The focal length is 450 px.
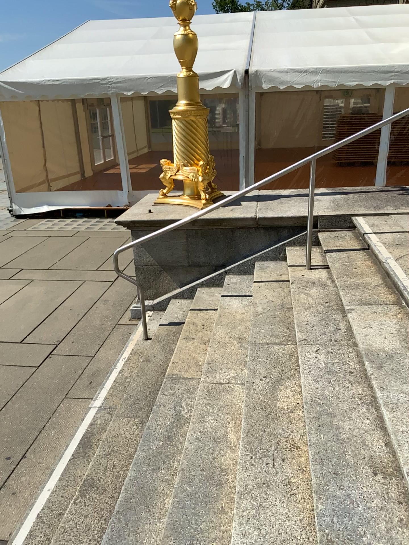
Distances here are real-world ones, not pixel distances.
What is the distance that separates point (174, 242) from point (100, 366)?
145cm

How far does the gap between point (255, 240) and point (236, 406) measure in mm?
2326

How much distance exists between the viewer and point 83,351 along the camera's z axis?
442 cm

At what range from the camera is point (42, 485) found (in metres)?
2.73

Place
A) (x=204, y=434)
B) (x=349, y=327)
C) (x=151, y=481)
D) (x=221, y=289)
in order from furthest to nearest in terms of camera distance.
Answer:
(x=221, y=289), (x=349, y=327), (x=204, y=434), (x=151, y=481)

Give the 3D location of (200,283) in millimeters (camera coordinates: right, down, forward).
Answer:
(-35, 173, 4707)

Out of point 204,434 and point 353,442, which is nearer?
point 353,442

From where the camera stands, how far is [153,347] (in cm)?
383

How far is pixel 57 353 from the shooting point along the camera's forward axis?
442 centimetres

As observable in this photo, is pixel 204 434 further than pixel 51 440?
No

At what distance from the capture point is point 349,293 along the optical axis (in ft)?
9.80

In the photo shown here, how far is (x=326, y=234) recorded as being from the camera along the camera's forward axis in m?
4.22

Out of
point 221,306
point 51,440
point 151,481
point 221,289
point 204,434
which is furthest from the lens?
point 221,289

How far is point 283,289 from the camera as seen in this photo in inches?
147

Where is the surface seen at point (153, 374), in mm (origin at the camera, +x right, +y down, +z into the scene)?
(-383, 825, 3449)

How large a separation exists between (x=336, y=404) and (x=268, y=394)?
1.52 ft

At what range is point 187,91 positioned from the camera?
467cm

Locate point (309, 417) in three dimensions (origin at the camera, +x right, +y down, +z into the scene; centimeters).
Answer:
(48, 68, 206)

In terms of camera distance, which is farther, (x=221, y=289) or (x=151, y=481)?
(x=221, y=289)

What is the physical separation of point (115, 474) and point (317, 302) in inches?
68.0

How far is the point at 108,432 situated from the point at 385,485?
1.81 metres

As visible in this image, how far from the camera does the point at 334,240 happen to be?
402 centimetres

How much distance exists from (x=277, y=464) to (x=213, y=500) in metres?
0.33
